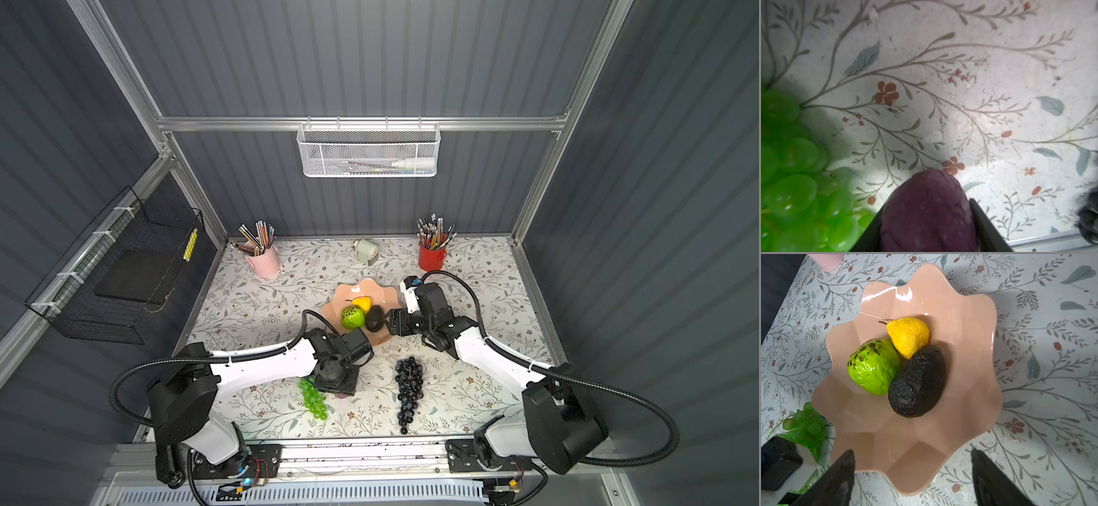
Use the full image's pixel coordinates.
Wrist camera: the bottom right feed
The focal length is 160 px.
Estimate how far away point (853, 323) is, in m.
0.262
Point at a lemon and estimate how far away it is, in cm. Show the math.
Pixel: (909, 336)
Edge pixels: (894, 345), (922, 321)
Span in pixels = √((922 - 894)² + (345 - 321)²) = 37 px
Actual span ≈ 4.7 cm
Distance from the camera = focal length × actual span / span in pixels = 160 × 4.7 / 37 = 20.3 cm
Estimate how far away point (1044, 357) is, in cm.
18.1
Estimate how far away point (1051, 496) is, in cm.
15.0
